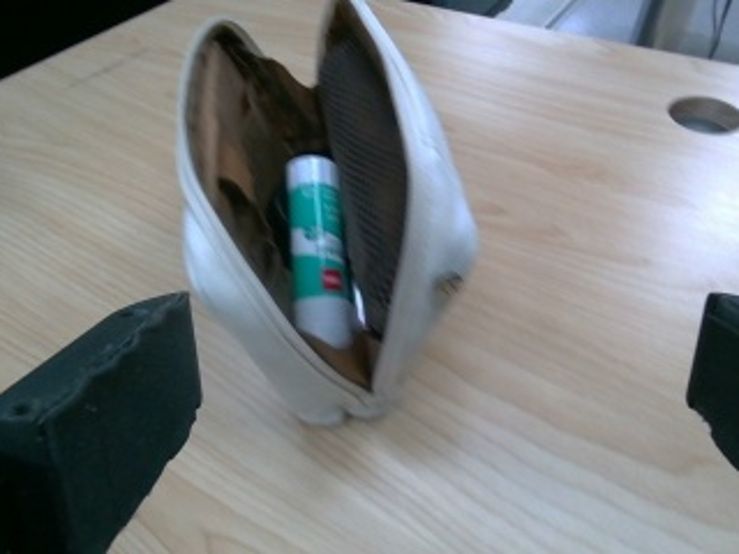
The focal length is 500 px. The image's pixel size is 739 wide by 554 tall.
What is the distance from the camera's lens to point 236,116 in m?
0.257

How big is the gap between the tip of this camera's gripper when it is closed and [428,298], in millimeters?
56

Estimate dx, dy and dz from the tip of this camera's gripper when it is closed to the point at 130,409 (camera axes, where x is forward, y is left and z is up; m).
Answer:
(-0.041, 0.048, -0.012)

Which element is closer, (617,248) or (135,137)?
(617,248)

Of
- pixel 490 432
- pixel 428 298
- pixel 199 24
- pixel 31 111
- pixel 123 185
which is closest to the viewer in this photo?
pixel 428 298

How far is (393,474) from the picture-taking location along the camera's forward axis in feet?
0.669

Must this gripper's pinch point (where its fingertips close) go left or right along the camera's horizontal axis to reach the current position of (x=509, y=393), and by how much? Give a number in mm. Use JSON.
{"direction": "right", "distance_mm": 47}

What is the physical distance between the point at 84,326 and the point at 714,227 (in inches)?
13.77

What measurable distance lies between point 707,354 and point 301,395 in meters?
0.152

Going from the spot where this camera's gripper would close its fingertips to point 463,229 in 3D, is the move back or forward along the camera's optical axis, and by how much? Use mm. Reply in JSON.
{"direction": "forward", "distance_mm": 48}

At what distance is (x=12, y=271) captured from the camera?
0.308 metres

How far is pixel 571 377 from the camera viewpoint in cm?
22.2

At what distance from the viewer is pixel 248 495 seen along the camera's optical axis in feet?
0.674

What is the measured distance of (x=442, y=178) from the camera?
15.8 centimetres

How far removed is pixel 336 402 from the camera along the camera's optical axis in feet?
0.680

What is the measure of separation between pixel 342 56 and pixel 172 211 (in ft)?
0.495

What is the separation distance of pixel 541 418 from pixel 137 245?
0.814 feet

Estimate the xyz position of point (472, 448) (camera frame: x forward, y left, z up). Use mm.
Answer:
(206, -43, -72)

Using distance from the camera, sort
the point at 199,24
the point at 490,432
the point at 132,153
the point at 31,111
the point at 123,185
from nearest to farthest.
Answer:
the point at 490,432
the point at 123,185
the point at 132,153
the point at 31,111
the point at 199,24

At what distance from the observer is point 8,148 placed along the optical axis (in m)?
0.398

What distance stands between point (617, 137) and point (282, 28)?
0.336m

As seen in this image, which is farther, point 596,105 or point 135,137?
point 135,137

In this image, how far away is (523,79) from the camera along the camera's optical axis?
0.394m

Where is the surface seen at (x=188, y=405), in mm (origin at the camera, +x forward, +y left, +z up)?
(86, 30, -21)

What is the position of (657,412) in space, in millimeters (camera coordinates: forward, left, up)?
(206, -123, -58)

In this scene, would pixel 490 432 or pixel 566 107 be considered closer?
pixel 490 432

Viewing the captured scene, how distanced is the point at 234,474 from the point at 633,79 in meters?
0.392
